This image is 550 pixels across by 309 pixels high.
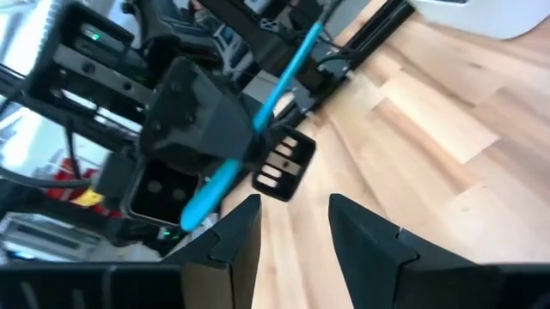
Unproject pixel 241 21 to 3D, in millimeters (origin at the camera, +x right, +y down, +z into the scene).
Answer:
(-51, -218, 450)

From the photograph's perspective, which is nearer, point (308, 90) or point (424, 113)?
point (424, 113)

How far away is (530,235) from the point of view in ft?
0.696

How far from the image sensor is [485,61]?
32.2 cm

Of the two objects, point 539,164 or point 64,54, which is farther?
point 539,164

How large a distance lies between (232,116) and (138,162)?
3.71 inches

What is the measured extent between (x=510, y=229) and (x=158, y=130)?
0.274m

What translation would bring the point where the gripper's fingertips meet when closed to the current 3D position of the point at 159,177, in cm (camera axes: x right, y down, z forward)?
(-8.8, -0.4, 8.1)

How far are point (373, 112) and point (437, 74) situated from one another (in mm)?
98

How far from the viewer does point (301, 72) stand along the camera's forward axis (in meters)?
0.529

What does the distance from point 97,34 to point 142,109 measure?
4.6 centimetres

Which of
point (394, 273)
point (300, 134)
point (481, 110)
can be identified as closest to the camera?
point (394, 273)

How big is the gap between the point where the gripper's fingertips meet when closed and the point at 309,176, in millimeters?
362

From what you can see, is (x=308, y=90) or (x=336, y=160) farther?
(x=308, y=90)

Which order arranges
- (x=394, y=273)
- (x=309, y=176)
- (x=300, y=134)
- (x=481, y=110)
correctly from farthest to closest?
(x=309, y=176) > (x=481, y=110) > (x=300, y=134) > (x=394, y=273)

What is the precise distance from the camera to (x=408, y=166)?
328mm

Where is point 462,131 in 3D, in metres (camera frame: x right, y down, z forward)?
(0.205, -0.026, 0.298)

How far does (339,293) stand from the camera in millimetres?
310

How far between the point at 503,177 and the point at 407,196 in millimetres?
88

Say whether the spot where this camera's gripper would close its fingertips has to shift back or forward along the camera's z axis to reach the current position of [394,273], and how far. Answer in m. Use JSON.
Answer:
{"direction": "back", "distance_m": 0.046}

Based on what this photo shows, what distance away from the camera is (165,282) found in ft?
0.115

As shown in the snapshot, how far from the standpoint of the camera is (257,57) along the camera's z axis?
481 mm

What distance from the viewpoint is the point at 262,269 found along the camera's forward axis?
0.435 meters

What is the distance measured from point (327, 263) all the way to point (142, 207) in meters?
0.244

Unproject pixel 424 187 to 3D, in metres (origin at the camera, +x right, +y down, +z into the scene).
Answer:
(0.164, 0.034, 0.299)

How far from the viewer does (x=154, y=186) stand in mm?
189

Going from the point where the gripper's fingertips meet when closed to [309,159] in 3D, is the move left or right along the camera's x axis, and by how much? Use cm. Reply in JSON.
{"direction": "right", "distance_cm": 2.0}
